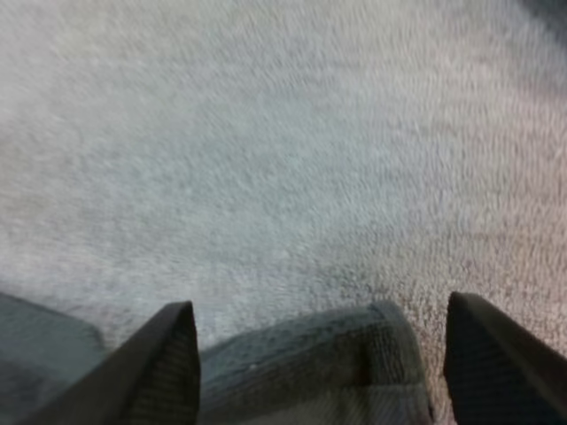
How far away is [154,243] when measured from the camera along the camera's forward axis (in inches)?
10.46

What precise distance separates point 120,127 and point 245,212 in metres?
0.085

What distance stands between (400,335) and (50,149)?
0.673 feet

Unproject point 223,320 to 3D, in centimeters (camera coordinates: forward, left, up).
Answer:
(24.9, 3.1, -4.6)

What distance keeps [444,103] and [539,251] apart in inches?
3.10

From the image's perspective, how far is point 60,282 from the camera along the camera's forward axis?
0.272 metres

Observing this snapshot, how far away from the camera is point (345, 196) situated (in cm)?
25.1

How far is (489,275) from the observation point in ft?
0.753

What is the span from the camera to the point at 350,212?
0.248 metres

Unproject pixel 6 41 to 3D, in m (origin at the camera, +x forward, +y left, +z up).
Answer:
(0.315, 0.165, 0.105)

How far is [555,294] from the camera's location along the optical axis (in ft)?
0.730

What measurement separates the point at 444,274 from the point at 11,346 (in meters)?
0.204

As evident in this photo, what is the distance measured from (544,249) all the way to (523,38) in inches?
3.83

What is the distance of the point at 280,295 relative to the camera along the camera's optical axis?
0.247 metres

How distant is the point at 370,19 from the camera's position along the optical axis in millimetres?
268

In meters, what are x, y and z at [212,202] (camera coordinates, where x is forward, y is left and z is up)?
(0.264, 0.038, 0.009)

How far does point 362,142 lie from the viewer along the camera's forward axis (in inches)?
10.03

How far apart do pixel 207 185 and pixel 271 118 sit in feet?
0.151
